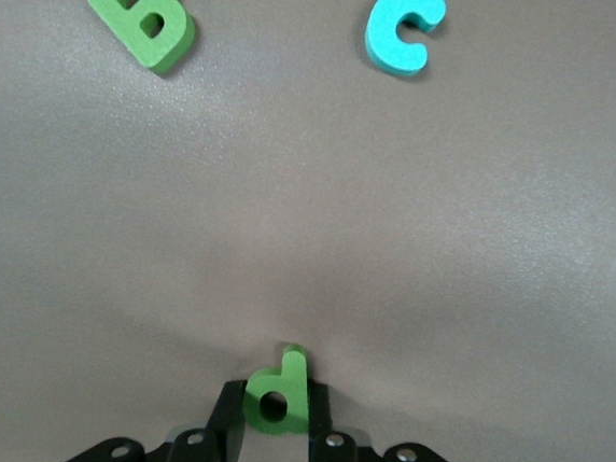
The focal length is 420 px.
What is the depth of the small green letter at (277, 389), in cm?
15.1
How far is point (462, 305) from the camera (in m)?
0.147
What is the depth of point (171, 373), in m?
0.156
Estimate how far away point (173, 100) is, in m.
0.140
